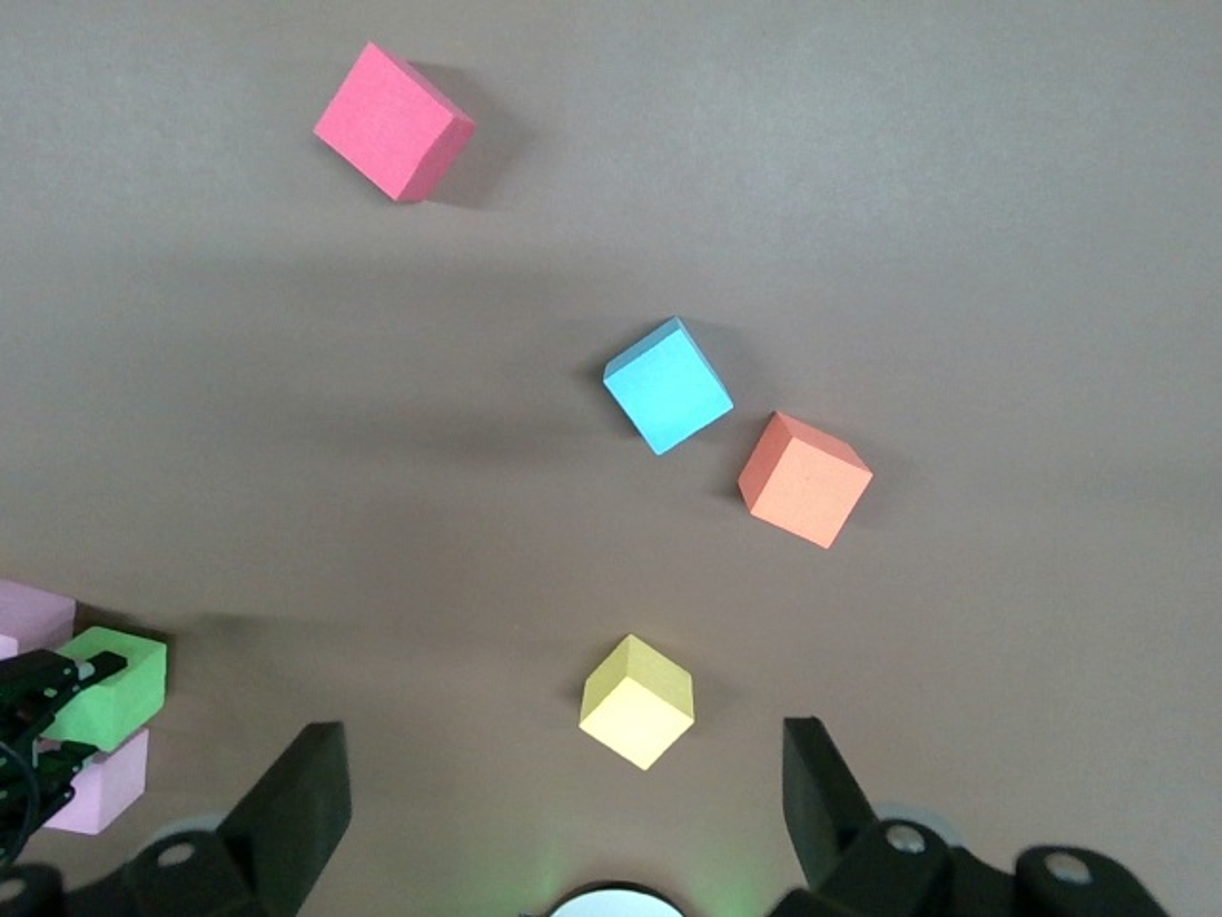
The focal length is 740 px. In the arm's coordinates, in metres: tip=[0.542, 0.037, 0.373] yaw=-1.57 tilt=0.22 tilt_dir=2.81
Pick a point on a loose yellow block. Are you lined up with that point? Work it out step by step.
Loose yellow block: pixel (636, 702)
Where the gripper would land: (629, 396)
Offset right in the image: about 0.005 m
Offset up in the image: about -0.229 m
Image right, in the arm's axes = (cos(yaw), sin(yaw)) = (cos(-1.57), sin(-1.57)) = (0.001, -1.000)
Image up, in the arm's axes = (-sin(yaw), cos(yaw)) = (1.000, 0.001)
Move = offset right * image right + offset up * image up = 0.005 * (0.001, -1.000) + (-0.229) * (1.000, 0.001) = (-0.229, -0.005) m
Target = tip + move = (0.542, 0.037) + (-0.229, -0.005) = (0.313, 0.032) m
Distance to move = sqrt((-0.229)^2 + (-0.005)^2) = 0.229 m
Lined up (within 0.02 m)? 0.229 >= 0.02, so no
